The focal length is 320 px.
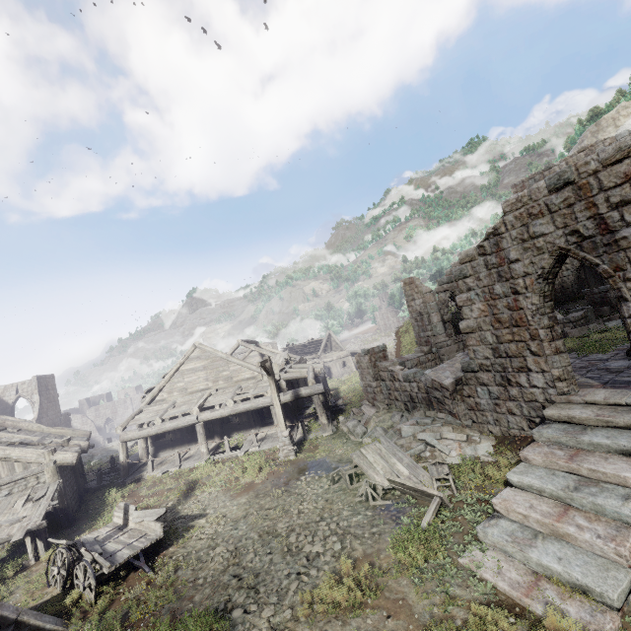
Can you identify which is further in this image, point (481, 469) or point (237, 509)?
point (237, 509)

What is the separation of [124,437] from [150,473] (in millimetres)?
2464

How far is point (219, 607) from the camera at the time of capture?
269 inches

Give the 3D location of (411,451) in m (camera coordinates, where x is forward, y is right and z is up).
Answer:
(11.58, 3.53, -4.97)

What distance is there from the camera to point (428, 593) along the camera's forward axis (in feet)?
19.6

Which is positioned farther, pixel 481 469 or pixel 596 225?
pixel 481 469

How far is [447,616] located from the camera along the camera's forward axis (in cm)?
545

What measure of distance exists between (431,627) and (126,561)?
8.33m

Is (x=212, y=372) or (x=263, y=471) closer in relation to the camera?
(x=263, y=471)

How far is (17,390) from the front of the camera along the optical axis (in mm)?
32500

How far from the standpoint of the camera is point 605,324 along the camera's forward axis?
15.8m

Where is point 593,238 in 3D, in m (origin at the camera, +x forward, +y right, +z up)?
(7.71, 6.79, 1.89)

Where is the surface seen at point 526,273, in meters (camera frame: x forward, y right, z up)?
(9.16, 6.14, 1.22)

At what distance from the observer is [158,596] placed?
300 inches

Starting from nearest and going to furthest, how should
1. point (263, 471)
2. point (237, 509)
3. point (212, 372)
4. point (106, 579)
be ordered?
point (106, 579) → point (237, 509) → point (263, 471) → point (212, 372)

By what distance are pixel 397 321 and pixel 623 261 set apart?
7216 cm

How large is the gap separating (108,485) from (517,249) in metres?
21.6

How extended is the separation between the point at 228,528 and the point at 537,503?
8.61m

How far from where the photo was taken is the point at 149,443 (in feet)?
63.7

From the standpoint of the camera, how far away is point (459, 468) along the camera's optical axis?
9.57 metres

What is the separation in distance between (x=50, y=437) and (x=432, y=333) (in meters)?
21.2

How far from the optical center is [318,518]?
9281mm

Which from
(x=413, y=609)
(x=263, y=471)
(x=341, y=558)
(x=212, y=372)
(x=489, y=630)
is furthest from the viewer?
(x=212, y=372)
